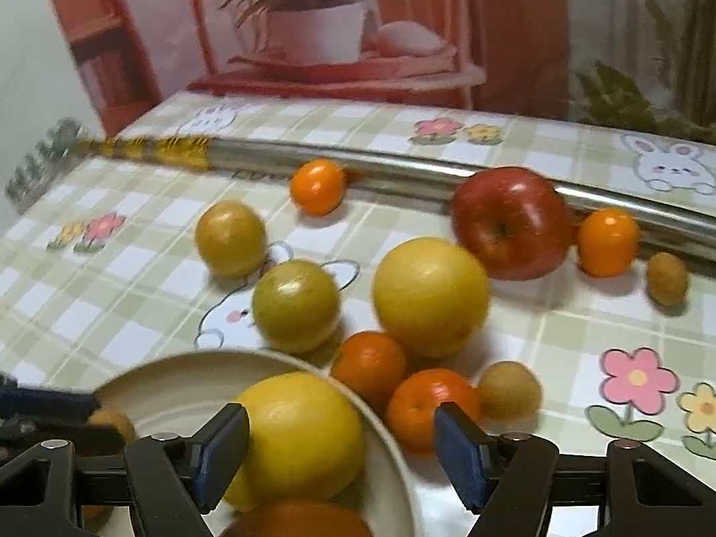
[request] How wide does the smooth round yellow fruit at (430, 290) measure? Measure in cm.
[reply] 5.6 cm
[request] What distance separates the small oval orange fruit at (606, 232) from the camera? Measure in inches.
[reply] 9.7 in
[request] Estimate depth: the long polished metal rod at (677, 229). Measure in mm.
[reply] 247 mm
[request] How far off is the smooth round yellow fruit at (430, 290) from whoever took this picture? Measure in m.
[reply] 0.226 m
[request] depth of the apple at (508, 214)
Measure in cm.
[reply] 24.6 cm
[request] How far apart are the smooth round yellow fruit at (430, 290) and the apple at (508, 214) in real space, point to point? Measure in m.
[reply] 0.063 m
